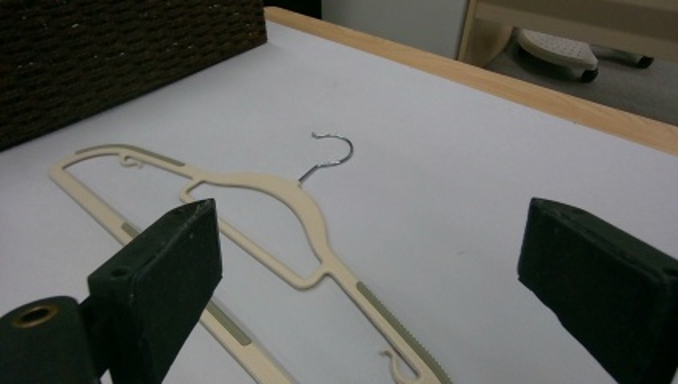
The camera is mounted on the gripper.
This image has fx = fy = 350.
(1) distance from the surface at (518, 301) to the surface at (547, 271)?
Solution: About 15.8 centimetres
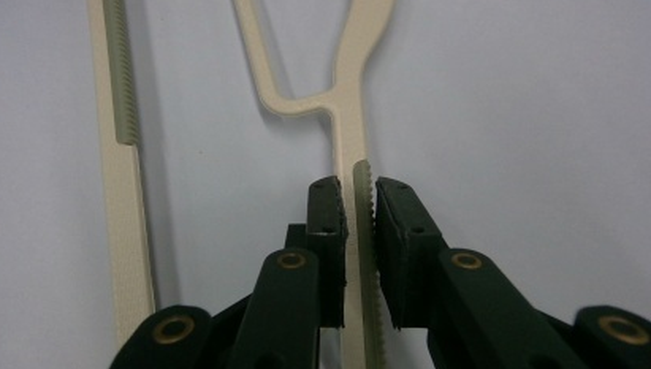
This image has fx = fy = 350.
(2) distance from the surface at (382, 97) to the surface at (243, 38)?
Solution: About 6.0 centimetres
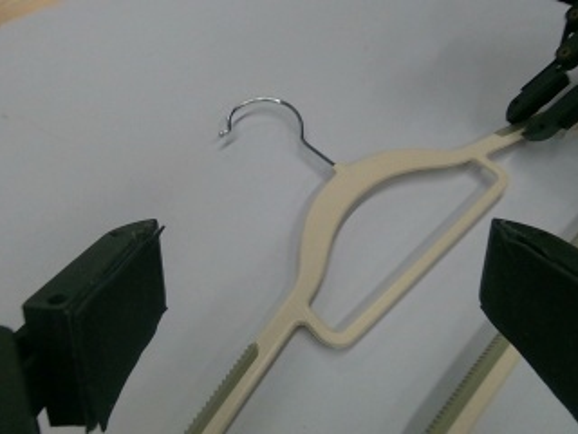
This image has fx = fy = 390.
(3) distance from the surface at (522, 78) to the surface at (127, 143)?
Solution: About 30.5 centimetres
